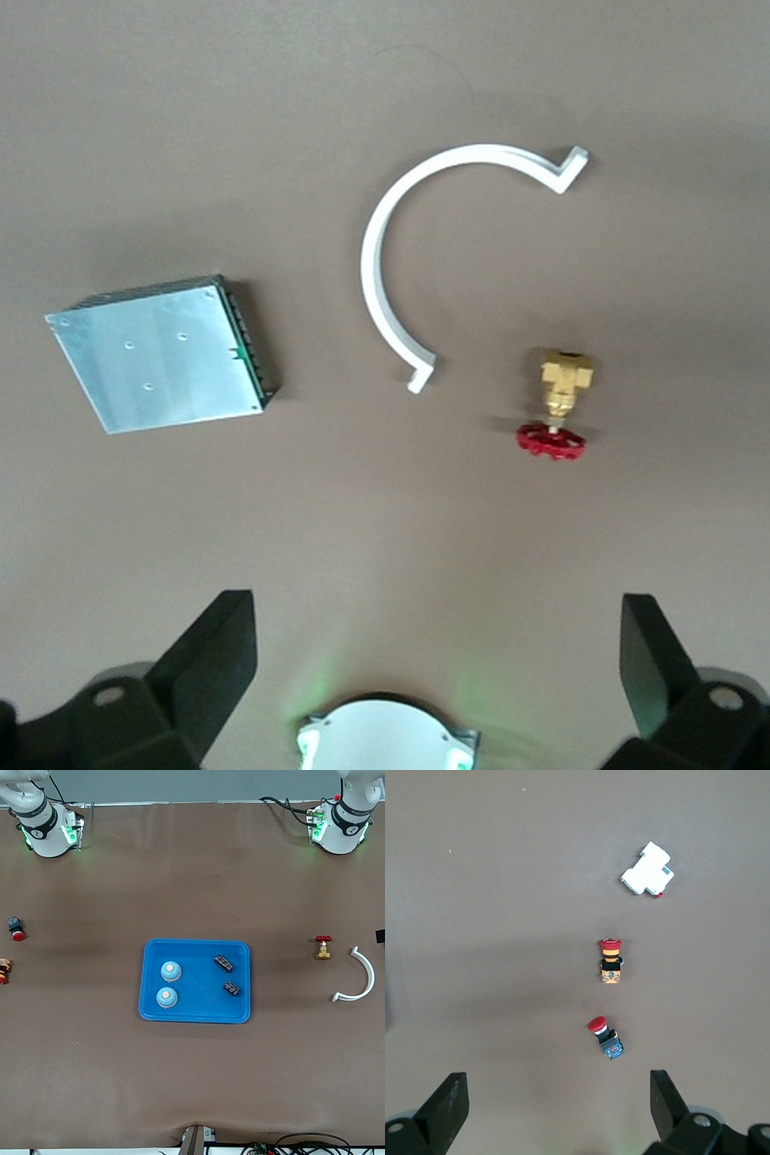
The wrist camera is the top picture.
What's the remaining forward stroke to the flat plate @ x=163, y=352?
27.6 centimeters
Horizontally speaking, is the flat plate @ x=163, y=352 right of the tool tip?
No
